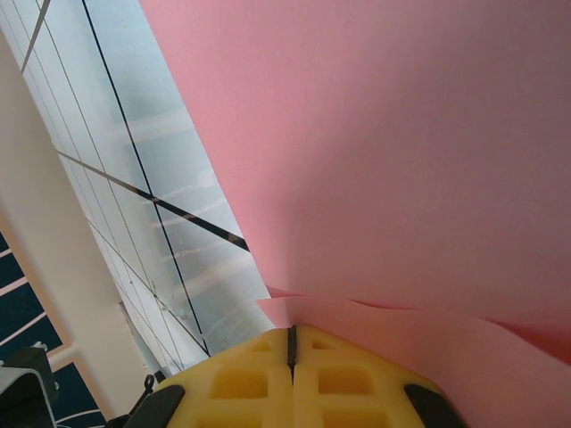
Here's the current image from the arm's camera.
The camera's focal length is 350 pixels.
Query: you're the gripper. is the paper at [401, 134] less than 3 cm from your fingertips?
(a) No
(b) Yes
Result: a
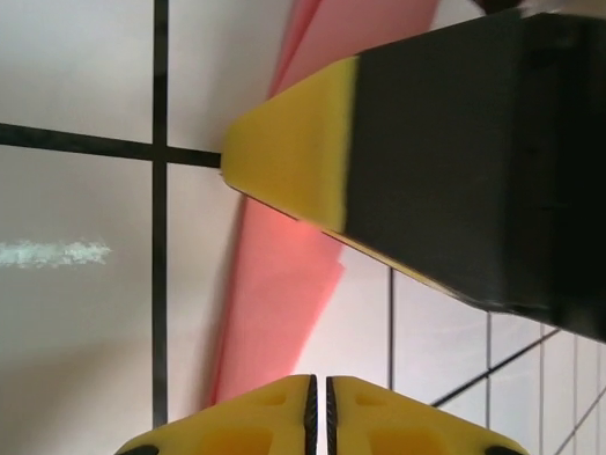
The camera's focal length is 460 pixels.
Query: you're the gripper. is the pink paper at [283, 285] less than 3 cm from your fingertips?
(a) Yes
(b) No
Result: b
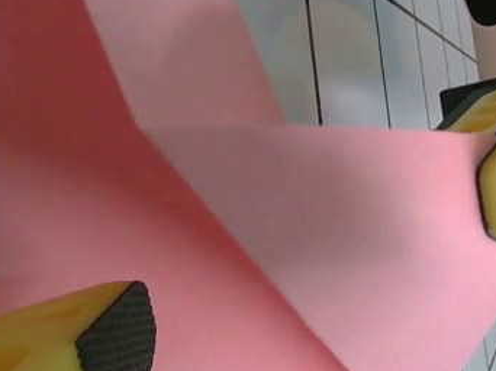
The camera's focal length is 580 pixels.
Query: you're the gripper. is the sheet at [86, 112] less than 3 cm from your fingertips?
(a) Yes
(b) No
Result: b
